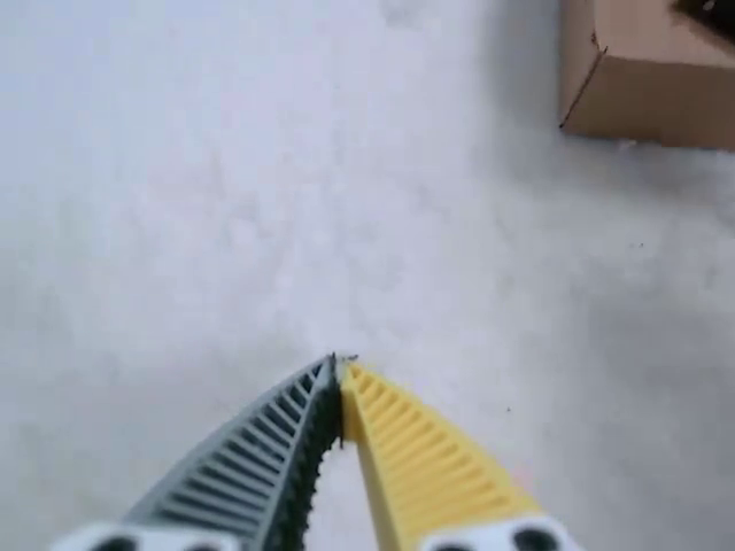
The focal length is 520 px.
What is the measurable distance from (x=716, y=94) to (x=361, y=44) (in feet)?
0.438

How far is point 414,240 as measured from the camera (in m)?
0.185

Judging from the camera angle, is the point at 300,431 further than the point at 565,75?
No

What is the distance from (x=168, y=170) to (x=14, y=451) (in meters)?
0.107

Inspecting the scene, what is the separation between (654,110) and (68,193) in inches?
8.31

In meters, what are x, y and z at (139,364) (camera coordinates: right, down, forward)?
(-0.074, 0.028, 0.169)

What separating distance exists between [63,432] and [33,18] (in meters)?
0.185

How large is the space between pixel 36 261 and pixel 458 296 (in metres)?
0.149

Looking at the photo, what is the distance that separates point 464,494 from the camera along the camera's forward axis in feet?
0.282

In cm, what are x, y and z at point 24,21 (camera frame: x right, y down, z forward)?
(-15.3, -11.4, 22.9)

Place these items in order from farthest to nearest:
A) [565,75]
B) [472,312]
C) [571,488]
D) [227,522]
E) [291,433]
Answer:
[565,75], [472,312], [571,488], [291,433], [227,522]

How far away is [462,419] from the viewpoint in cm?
16.0

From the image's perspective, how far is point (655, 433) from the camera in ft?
0.518

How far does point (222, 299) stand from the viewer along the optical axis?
0.581 ft

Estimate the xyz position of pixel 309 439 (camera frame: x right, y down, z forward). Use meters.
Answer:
(-0.012, 0.032, 0.103)

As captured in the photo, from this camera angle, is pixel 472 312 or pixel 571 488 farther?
pixel 472 312

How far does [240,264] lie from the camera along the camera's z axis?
0.182m

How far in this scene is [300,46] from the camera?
22.1cm

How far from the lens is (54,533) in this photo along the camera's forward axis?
15.0 centimetres

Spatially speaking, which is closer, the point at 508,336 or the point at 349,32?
the point at 508,336

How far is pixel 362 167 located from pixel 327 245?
35mm

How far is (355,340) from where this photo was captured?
0.560ft

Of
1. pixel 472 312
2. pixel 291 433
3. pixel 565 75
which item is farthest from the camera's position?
pixel 565 75
